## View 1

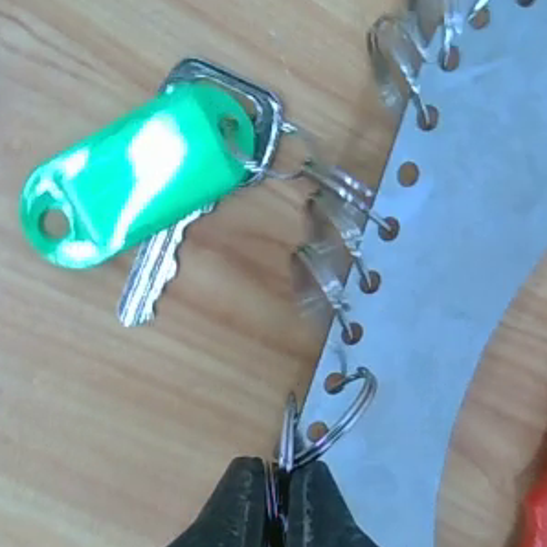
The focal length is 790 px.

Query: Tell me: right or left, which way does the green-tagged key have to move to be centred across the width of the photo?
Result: right
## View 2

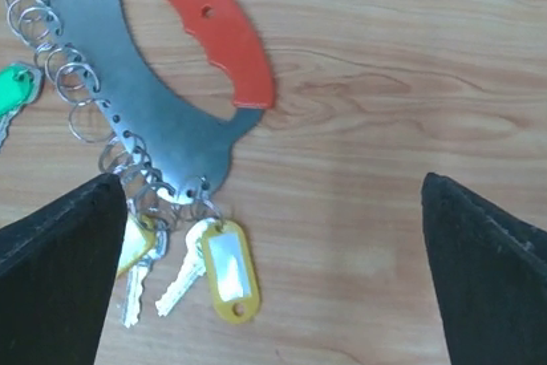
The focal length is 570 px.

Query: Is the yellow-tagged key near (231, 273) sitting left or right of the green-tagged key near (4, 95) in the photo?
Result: right
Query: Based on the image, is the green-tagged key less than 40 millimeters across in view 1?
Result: yes
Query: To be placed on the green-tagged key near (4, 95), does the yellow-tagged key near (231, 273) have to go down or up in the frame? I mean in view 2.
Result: up
